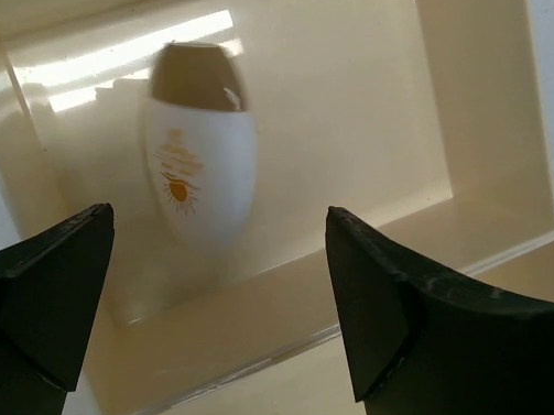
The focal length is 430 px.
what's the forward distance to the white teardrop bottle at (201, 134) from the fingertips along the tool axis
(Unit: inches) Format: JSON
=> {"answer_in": 2.1}
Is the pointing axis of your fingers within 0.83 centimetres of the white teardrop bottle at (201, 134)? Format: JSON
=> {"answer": false}
